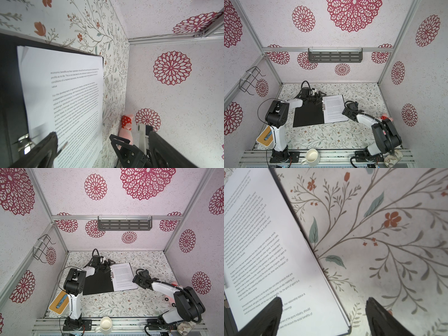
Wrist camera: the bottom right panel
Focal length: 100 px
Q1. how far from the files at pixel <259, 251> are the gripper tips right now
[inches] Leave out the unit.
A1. 5.4

